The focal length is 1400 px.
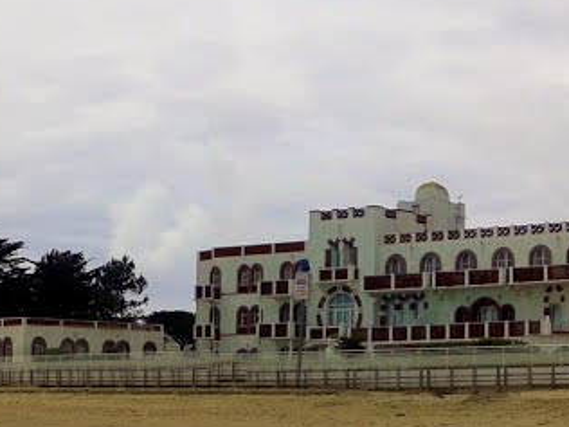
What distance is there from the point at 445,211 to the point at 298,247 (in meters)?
8.43

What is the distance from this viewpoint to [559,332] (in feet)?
214

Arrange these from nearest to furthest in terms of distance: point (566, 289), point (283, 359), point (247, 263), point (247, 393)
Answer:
1. point (247, 393)
2. point (283, 359)
3. point (566, 289)
4. point (247, 263)

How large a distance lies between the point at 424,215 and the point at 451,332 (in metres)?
10.7

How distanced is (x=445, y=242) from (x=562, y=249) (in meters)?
7.13

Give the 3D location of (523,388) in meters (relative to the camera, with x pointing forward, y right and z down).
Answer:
(39.32, 6.76, 4.95)

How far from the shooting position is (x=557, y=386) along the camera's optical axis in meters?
39.9

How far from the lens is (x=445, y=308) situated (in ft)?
231

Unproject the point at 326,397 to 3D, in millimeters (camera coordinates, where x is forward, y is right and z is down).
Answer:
(38748, 1181, 5086)

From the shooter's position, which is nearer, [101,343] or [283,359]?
[283,359]

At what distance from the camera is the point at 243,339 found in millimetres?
76676

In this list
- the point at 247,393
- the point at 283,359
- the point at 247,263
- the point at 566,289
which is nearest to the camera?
the point at 247,393

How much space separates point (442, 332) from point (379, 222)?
8.69 metres

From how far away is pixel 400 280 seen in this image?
234 feet

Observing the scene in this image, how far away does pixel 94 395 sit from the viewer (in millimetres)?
47522

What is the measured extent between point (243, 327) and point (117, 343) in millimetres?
6954

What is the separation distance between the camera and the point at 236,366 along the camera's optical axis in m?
52.1

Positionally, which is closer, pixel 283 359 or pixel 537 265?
pixel 283 359

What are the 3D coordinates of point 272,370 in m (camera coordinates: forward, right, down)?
(50.52, -0.40, 5.64)

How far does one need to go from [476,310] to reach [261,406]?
1382 inches

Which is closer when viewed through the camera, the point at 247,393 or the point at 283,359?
the point at 247,393

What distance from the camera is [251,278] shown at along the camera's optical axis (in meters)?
78.9

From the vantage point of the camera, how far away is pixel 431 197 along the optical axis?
77420mm
